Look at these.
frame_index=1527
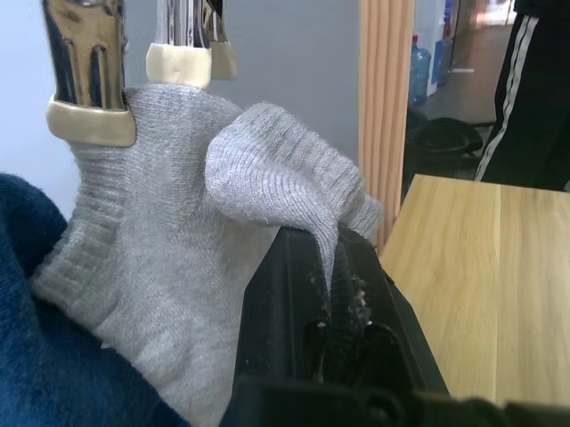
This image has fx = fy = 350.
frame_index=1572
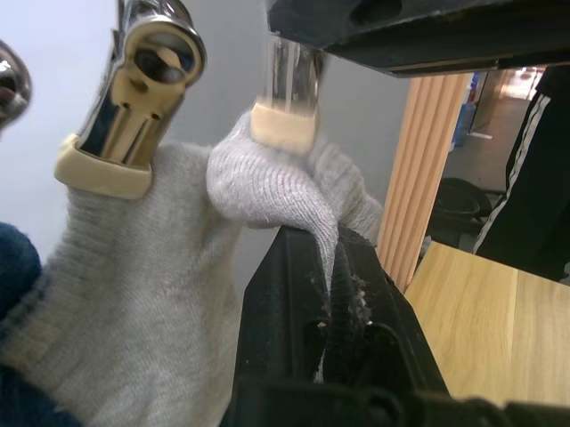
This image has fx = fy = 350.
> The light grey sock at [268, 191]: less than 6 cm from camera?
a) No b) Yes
a)
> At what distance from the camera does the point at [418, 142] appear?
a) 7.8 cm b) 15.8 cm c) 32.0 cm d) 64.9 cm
c)
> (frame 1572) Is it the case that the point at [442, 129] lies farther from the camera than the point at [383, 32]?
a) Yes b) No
a)
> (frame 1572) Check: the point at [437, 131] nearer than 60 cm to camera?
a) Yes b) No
a)
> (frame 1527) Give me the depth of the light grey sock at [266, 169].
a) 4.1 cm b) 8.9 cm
b)
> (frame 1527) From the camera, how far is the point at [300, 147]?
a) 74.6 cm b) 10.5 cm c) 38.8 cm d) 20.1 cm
b)
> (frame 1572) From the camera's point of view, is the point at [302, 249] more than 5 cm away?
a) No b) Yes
b)
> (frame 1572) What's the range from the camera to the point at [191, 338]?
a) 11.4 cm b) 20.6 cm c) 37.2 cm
a)
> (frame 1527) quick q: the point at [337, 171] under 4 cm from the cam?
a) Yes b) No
b)
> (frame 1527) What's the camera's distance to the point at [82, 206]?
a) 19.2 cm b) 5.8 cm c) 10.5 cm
c)
